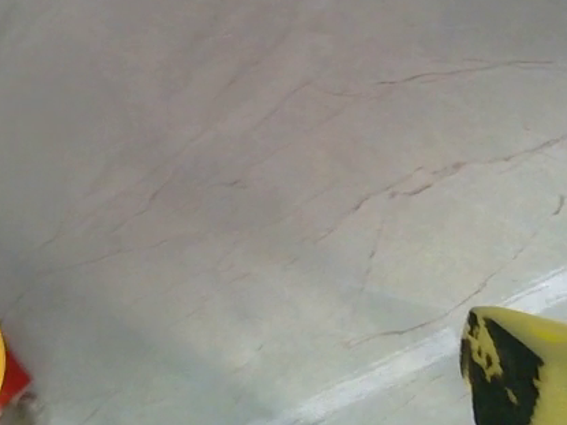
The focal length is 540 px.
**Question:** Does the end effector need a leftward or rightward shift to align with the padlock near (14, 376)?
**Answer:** left

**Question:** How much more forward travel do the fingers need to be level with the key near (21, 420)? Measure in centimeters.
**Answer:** 15.9

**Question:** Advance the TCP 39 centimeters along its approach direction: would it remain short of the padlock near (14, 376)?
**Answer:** nope

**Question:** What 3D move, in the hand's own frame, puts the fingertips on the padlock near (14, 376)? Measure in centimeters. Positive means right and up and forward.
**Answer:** [-13.5, -21.7, 16.9]

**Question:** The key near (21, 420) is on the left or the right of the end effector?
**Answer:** left

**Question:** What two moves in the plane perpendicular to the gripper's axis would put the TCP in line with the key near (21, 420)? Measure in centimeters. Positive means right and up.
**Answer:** [-13.2, -24.6]

